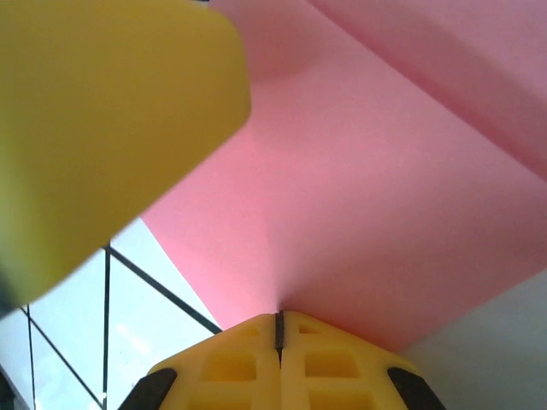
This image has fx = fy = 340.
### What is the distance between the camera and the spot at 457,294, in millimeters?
approx. 67 mm

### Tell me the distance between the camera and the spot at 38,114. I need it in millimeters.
approx. 30 mm

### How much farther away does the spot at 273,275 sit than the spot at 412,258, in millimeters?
approx. 24 mm

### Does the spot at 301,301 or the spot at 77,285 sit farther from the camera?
the spot at 77,285

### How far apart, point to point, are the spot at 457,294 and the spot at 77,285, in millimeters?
approx. 179 mm

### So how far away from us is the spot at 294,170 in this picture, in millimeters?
approx. 85 mm

